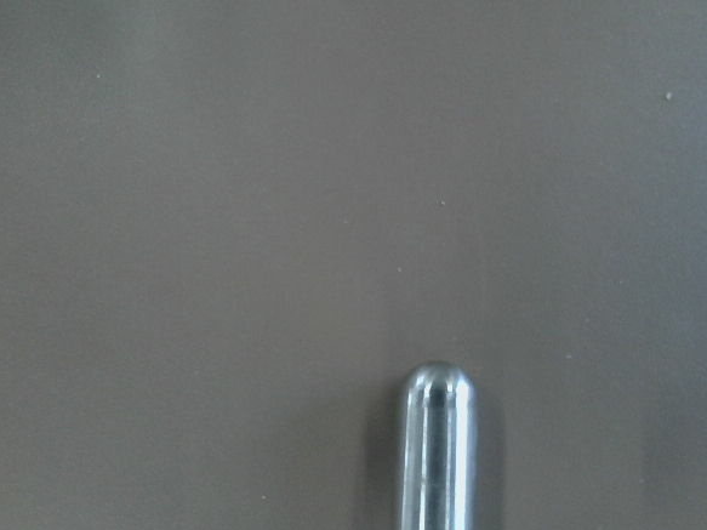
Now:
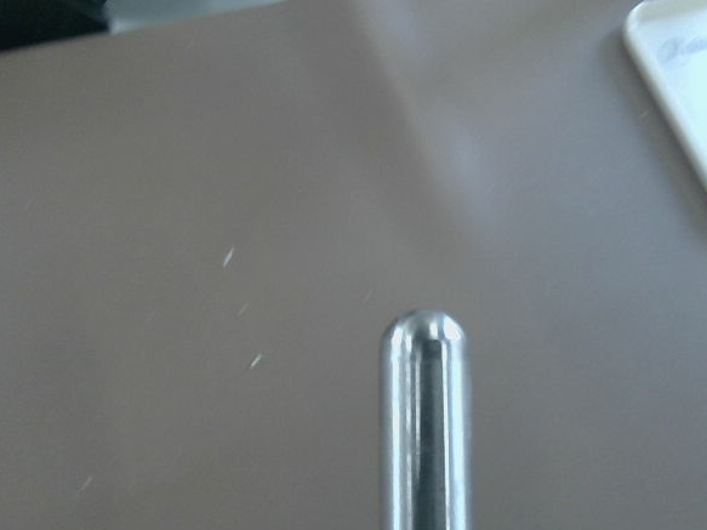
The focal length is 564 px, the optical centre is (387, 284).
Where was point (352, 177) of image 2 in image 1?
out of view
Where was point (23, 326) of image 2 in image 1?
out of view
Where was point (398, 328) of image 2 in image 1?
moved
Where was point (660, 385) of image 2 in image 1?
out of view
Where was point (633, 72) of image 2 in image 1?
out of view
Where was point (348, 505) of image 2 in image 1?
out of view
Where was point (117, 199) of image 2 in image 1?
out of view
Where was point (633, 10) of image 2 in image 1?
out of view
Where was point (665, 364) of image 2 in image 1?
out of view
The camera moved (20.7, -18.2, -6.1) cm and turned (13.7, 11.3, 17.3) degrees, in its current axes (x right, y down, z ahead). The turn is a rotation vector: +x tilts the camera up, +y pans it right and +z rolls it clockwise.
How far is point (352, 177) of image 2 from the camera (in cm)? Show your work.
Match in image 1: out of view, so can't triangulate
Estimated depth ≈ 37.0 cm
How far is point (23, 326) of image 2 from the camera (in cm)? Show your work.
Match in image 1: out of view, so can't triangulate
Estimated depth ≈ 31.8 cm
